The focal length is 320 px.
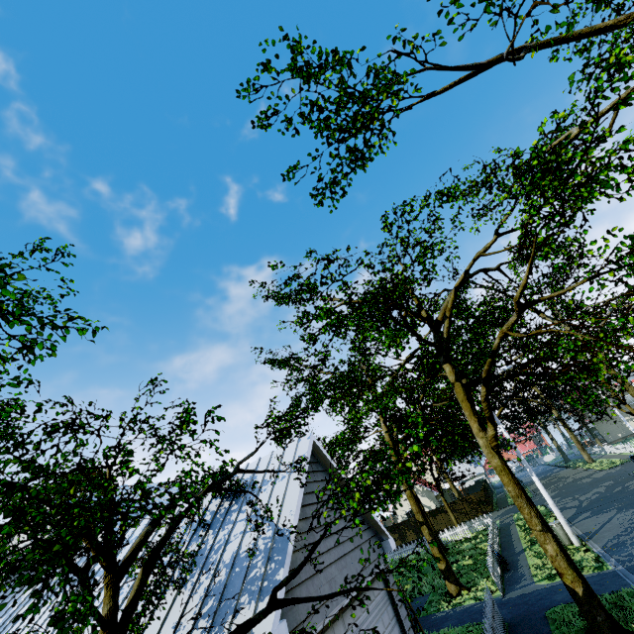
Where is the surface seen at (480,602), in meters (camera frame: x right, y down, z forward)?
(6.70, 11.67, 12.95)

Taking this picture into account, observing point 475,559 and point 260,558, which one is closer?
point 260,558

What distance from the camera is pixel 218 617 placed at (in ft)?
17.8

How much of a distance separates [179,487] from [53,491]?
1.22m

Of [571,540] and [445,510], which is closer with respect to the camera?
[571,540]

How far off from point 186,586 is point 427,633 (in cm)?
1052

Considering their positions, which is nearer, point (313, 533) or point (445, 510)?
point (313, 533)

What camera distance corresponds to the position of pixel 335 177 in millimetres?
8781

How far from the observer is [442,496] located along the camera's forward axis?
29859mm

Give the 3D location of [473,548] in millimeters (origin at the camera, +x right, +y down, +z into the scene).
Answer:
(10605, 15722, 21547)

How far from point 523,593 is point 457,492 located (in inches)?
1184

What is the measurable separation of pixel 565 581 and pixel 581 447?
1771 inches

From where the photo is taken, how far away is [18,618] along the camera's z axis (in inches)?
105

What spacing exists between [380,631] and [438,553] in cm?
943

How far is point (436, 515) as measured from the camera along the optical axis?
3766cm

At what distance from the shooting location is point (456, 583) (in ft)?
48.0

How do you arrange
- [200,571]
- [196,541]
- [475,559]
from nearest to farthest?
[200,571]
[196,541]
[475,559]

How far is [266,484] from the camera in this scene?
8.11 meters

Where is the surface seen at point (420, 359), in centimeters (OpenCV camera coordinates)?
(436, 177, 1336)

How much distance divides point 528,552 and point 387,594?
516 inches

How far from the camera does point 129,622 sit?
3.74 metres

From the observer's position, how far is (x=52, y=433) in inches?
110

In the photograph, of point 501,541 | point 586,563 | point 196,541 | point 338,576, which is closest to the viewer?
point 338,576
